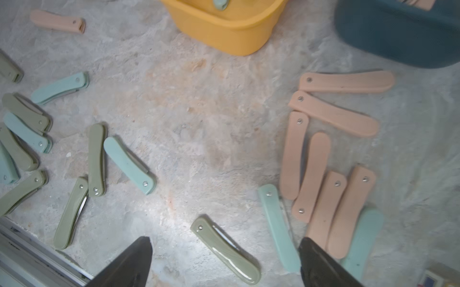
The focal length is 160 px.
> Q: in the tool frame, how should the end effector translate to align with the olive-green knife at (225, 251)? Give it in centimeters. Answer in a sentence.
The move is 0.1 cm to the right and 10.8 cm down.
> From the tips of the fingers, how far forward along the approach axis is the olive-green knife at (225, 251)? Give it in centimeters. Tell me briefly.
Looks like 6.7 cm.
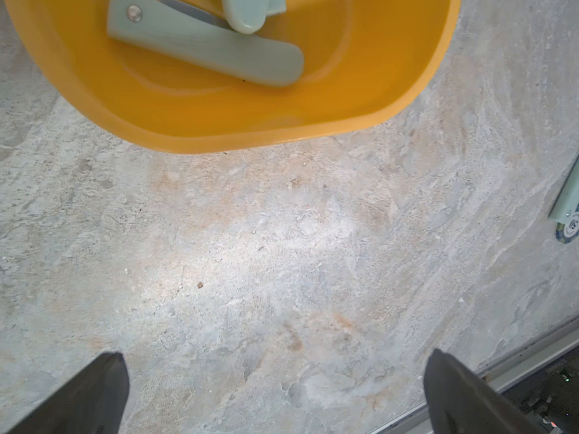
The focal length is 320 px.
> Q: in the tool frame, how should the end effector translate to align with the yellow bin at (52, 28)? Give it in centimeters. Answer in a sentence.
The move is 6.9 cm to the left and 8.2 cm up.
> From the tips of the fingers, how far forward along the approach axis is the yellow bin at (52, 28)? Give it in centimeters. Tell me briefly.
Looks like 4.5 cm.
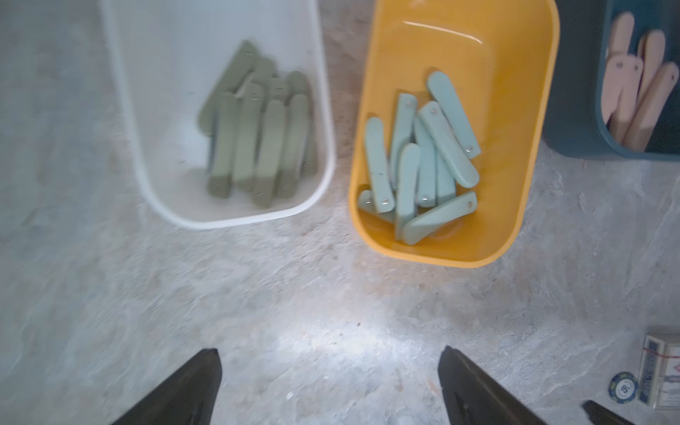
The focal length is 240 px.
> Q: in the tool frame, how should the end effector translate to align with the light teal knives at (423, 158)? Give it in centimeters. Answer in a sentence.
The move is 9.7 cm to the right and 3.1 cm up.
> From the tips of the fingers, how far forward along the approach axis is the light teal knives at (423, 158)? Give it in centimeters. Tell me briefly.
Looks like 19.1 cm.
